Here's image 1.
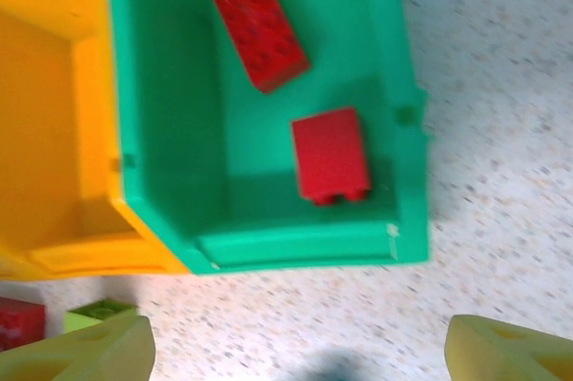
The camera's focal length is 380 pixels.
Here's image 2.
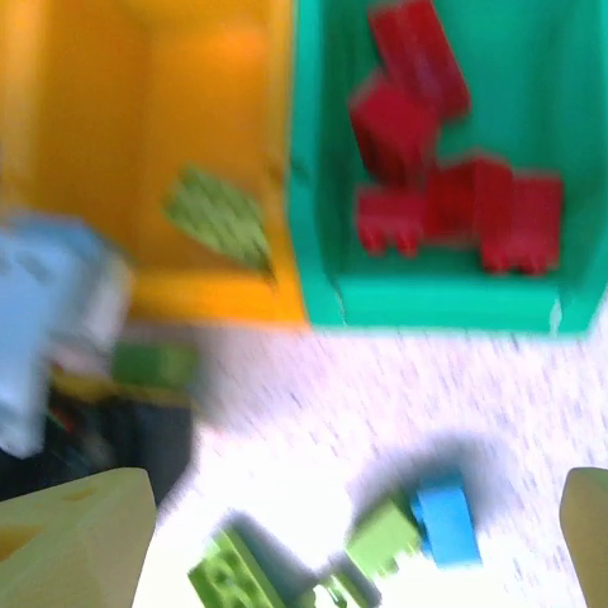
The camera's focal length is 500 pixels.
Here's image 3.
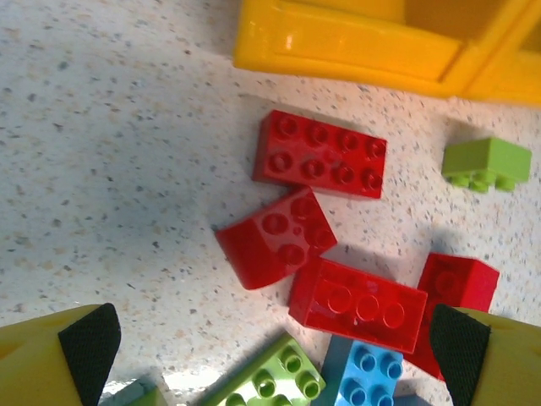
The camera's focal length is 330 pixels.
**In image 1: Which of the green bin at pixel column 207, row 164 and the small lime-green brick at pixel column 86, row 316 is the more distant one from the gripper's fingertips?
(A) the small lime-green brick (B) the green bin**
(A)

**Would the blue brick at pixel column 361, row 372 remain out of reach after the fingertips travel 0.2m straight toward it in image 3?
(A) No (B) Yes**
(A)

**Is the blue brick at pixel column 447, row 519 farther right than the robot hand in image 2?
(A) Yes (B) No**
(A)

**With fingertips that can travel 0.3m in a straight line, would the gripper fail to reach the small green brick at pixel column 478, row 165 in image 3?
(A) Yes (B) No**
(B)

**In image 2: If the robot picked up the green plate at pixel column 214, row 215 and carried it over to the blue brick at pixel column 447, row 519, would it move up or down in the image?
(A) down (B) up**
(A)

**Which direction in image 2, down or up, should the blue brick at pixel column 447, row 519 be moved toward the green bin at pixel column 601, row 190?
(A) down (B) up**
(B)

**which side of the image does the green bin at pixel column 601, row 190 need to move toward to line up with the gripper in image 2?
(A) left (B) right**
(A)

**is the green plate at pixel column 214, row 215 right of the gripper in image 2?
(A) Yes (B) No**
(B)

